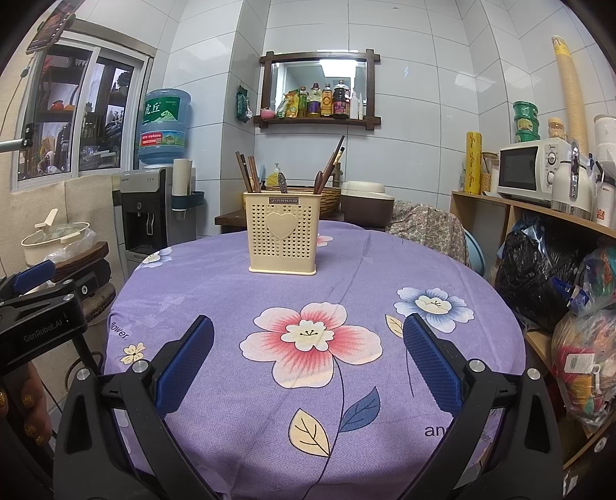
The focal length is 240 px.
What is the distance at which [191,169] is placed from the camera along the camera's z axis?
92.9 centimetres

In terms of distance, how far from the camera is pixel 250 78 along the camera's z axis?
3.824 feet

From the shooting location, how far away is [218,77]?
0.941m

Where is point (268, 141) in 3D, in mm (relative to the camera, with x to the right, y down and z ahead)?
(-251, -680, 1390)

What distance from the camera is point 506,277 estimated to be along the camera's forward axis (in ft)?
1.991

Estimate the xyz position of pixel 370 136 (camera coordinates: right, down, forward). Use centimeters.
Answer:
(37.5, -67.2, 127.5)

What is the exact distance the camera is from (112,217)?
88.7 centimetres

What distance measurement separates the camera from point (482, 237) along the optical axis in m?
1.134

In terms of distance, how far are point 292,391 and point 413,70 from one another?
1.698 meters

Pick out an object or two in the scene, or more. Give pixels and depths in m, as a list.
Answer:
- cream utensil holder (283, 232): 0.433 m
- round table (442, 269): 0.493 m
- utensils (327, 171): 0.422 m

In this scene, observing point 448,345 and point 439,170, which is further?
point 439,170

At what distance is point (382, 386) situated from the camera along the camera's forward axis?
196mm

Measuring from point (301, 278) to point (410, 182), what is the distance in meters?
1.168

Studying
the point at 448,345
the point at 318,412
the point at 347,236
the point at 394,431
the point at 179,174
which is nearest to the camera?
the point at 448,345

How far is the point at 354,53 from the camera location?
1086 millimetres

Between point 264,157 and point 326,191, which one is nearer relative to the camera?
point 326,191

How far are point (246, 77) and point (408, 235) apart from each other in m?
1.260

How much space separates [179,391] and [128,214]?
123.6cm
